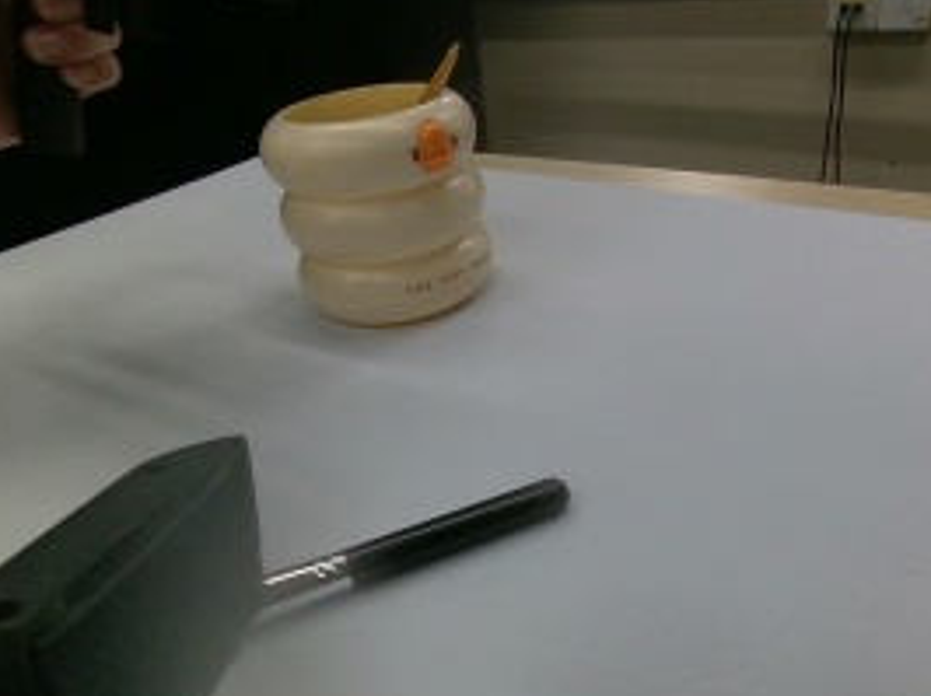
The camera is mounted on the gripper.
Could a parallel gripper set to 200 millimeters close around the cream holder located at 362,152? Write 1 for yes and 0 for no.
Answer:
1
